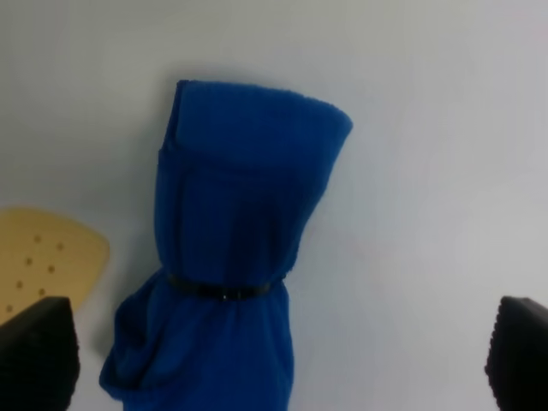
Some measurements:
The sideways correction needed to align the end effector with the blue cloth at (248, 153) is 0.013 meters left.
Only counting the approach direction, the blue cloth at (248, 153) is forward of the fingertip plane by 0.074 meters.
